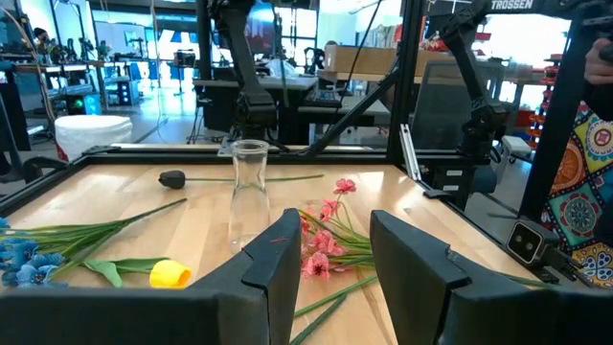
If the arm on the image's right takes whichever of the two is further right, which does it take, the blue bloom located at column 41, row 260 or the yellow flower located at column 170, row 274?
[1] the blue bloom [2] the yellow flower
[2] the yellow flower
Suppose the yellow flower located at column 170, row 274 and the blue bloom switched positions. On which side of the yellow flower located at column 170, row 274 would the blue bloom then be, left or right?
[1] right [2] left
[1] right
